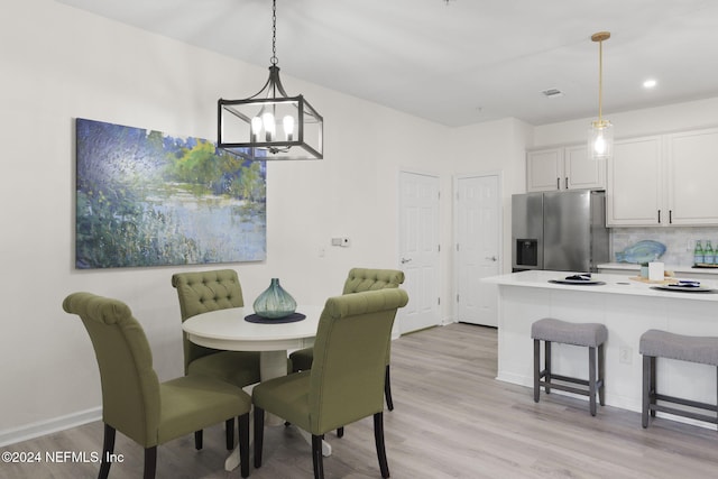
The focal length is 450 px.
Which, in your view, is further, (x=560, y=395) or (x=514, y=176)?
(x=514, y=176)

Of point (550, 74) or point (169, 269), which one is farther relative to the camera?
point (550, 74)

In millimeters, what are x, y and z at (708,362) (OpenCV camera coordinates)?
(2001, 707, 2592)

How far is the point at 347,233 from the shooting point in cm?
467

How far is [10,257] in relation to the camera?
8.73 feet

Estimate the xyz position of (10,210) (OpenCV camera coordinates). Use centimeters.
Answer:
(-204, -17, 266)

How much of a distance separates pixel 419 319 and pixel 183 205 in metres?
3.26

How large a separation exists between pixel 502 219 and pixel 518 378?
8.17ft

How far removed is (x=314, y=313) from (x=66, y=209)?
1.71 meters

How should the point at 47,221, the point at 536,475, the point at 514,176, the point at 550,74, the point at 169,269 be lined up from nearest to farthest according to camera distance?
the point at 536,475
the point at 47,221
the point at 169,269
the point at 550,74
the point at 514,176

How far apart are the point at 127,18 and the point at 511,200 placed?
442 cm

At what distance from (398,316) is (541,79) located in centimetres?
289

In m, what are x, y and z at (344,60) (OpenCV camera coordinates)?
(-0.12, -1.48, 3.74)

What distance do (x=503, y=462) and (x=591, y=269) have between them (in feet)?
10.6

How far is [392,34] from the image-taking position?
10.8ft

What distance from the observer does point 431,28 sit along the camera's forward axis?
3.21 meters

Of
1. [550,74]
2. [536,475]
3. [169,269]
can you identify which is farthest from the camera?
[550,74]

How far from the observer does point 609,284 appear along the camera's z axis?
130 inches

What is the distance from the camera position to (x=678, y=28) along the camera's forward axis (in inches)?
125

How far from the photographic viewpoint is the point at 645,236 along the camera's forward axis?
17.2 ft

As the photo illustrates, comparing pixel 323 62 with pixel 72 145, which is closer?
pixel 72 145

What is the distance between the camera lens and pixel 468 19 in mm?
3066

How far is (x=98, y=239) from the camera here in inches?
116
